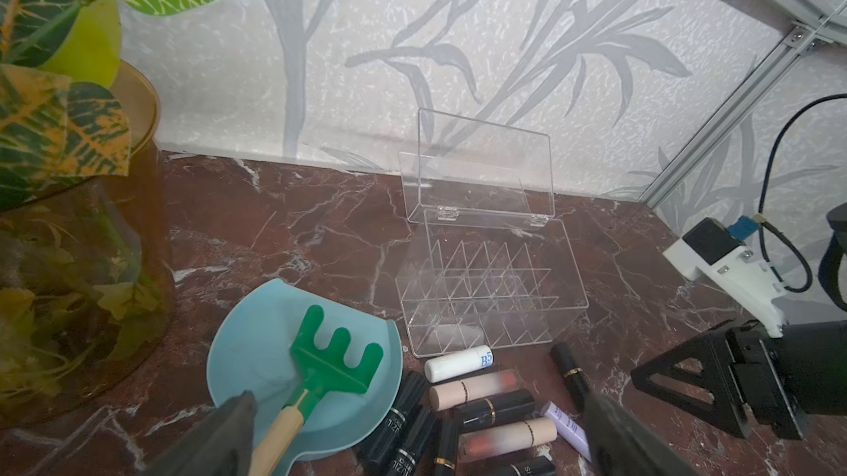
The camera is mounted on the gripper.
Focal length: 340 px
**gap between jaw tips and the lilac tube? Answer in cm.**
Estimated at 28.6 cm.

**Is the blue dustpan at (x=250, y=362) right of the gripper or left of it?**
I'd say left.

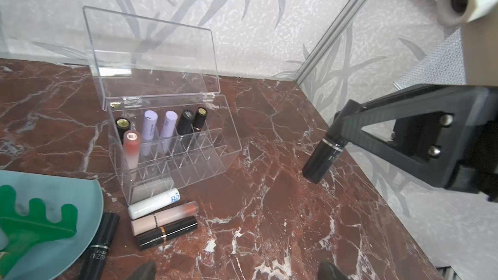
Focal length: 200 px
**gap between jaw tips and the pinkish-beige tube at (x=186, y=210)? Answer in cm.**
Estimated at 21.5 cm.

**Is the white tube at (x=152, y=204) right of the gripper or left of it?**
I'd say left.

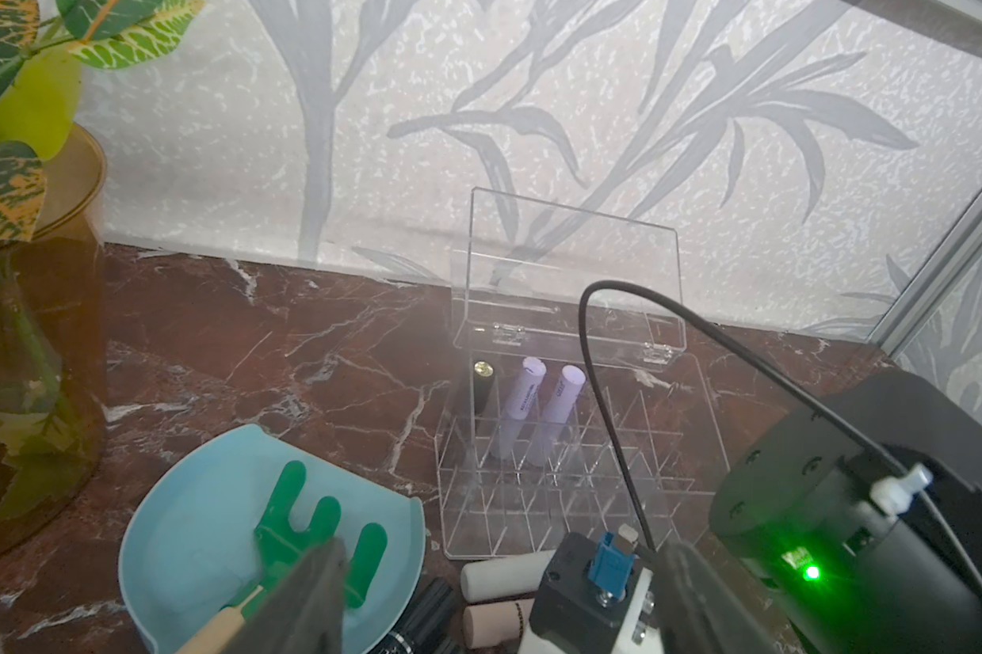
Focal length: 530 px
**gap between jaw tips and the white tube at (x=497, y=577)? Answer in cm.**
Estimated at 23.9 cm.

